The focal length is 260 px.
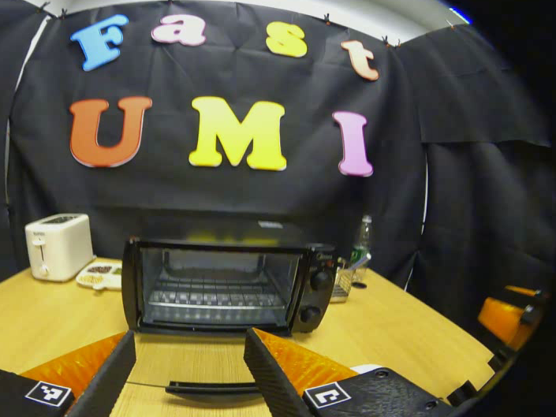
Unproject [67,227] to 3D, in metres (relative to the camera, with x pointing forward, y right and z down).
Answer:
(0.408, -0.455, 0.040)

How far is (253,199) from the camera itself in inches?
31.83

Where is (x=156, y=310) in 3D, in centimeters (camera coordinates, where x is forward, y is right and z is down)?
(33.5, -18.4, 18.6)

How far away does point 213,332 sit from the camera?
1.138ft

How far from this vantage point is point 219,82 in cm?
76.5

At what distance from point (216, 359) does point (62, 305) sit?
1.067 ft

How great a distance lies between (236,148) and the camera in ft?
2.609

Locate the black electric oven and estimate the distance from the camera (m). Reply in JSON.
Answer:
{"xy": [214, 285], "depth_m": 0.469}

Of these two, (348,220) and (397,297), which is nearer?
(397,297)

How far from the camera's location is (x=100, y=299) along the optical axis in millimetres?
379

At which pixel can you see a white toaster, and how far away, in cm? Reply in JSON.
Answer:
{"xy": [58, 247], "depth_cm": 38.1}

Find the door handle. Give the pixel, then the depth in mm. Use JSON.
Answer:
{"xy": [210, 388], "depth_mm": 210}

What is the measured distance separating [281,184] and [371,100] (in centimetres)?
62.2

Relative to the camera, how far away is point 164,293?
0.380 meters

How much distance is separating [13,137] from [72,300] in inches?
28.51

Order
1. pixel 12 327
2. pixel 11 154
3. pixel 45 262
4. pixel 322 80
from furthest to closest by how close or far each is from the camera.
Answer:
pixel 322 80 → pixel 11 154 → pixel 45 262 → pixel 12 327

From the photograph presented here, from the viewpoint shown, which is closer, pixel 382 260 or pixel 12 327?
pixel 12 327

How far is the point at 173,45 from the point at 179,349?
104.7 cm

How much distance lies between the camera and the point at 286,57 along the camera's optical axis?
84.6cm

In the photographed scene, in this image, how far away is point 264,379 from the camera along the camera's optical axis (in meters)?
0.098
